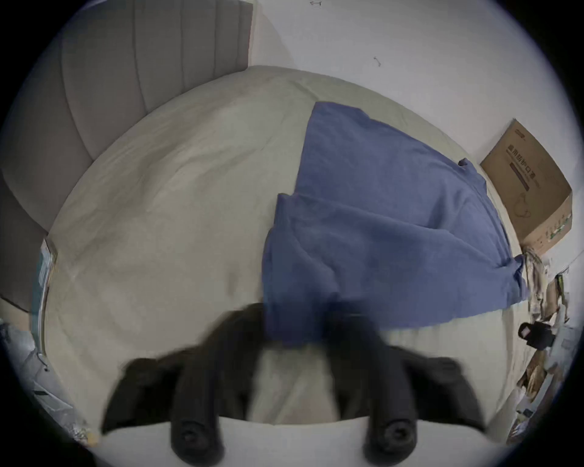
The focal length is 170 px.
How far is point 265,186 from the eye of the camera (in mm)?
160

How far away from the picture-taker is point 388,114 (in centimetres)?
38.2

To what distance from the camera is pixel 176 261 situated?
0.368ft

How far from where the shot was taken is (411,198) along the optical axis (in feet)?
0.637

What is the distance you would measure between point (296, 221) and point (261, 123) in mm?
173

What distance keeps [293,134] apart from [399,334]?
26.7 centimetres

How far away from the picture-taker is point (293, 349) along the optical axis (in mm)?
113

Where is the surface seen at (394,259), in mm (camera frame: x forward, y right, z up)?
(160, 106, -26)

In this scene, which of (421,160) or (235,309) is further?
(421,160)

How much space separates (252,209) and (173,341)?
4.81 inches

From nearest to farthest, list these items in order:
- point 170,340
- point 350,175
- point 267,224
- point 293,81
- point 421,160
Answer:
point 170,340, point 267,224, point 350,175, point 421,160, point 293,81

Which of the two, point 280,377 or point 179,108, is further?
point 179,108

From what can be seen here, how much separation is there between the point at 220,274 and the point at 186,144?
0.184 metres

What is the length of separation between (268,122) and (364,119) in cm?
22.7

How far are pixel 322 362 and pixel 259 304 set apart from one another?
63 mm

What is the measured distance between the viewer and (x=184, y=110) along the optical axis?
0.778ft

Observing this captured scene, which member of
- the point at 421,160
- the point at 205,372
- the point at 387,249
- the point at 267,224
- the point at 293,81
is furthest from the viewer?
the point at 293,81

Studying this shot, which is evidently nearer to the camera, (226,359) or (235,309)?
(226,359)

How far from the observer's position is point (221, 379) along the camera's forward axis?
0.050 m

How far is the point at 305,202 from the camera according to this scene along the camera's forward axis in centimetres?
16.3

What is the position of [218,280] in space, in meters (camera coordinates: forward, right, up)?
(0.112, -0.052, -0.032)

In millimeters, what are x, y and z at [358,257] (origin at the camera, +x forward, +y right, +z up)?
(159, 64, -22)

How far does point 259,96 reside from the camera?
0.285 m
